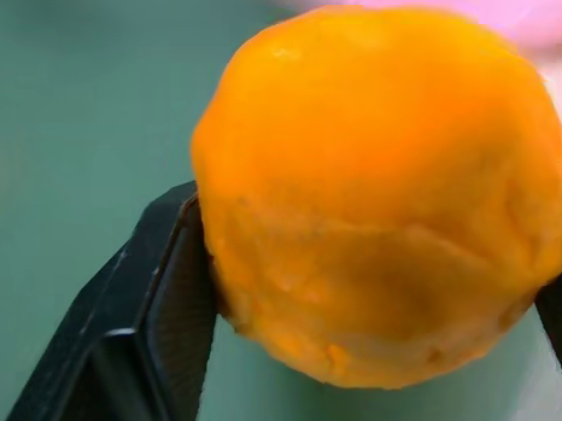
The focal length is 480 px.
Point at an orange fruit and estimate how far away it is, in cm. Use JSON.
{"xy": [379, 156], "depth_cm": 6.0}
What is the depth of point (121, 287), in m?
0.063
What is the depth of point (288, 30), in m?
0.070
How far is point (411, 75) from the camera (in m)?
0.062
